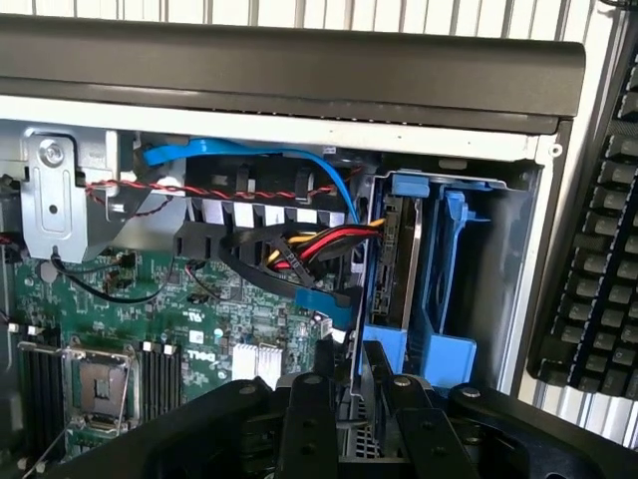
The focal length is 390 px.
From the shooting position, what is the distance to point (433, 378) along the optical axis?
7.67 inches

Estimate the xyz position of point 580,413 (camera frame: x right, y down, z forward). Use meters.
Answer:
(0.237, 0.153, 0.350)

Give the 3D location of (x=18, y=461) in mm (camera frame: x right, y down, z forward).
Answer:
(-307, 223, 398)

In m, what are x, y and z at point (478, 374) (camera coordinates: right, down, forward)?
(0.082, 0.067, 0.199)

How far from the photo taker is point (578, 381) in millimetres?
312

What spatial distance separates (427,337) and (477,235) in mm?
66

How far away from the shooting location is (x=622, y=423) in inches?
13.66

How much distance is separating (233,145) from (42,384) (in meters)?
0.372

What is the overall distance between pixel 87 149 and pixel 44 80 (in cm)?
8.3

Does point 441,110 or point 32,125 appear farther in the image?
point 32,125

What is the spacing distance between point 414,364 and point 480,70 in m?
0.143

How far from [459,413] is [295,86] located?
13.4 centimetres

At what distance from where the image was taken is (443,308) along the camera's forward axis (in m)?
0.213

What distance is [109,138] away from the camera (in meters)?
0.187

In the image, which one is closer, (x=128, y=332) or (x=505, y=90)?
(x=505, y=90)

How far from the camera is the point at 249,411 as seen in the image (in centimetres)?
9.4

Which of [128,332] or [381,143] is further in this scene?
[128,332]

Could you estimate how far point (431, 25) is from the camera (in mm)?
314

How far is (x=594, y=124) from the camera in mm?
306

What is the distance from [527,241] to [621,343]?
0.714 ft

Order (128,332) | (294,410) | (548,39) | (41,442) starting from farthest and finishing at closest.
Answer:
(41,442) > (128,332) > (548,39) > (294,410)

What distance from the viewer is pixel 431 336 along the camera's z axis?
0.629ft

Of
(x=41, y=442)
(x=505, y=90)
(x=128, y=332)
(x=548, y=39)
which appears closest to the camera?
(x=505, y=90)
